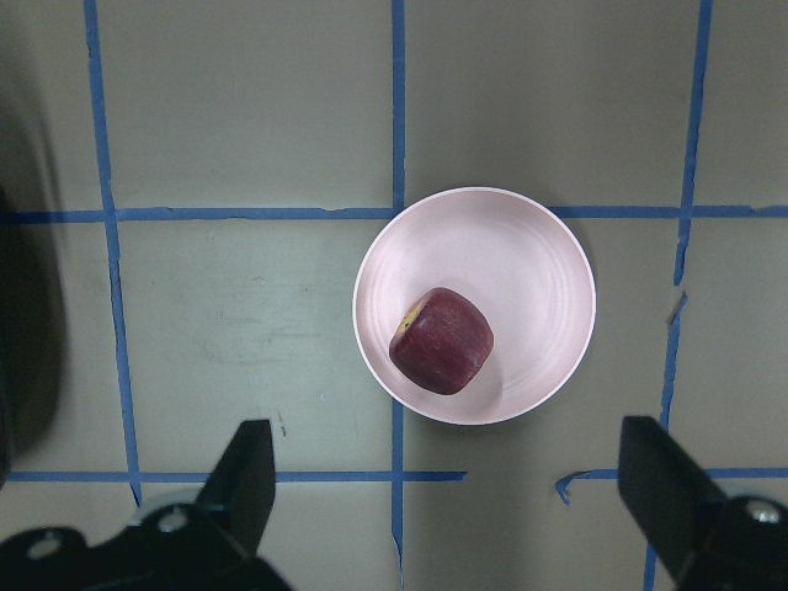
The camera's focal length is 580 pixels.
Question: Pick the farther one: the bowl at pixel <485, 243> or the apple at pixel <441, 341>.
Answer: The bowl, I'd say.

